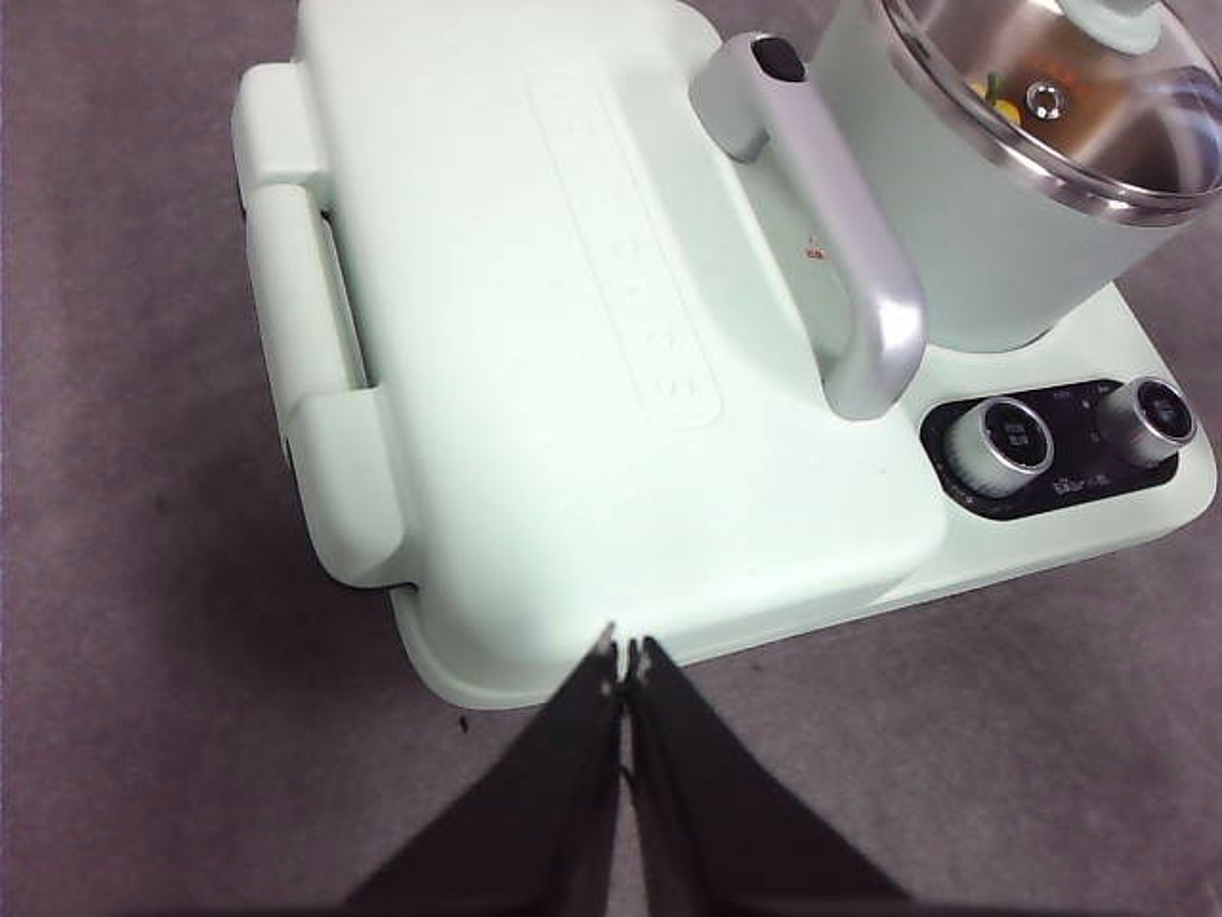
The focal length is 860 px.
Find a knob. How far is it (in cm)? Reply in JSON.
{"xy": [999, 447], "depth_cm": 31.2}
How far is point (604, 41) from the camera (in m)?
0.33
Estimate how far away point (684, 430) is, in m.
0.26
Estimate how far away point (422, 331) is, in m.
0.24
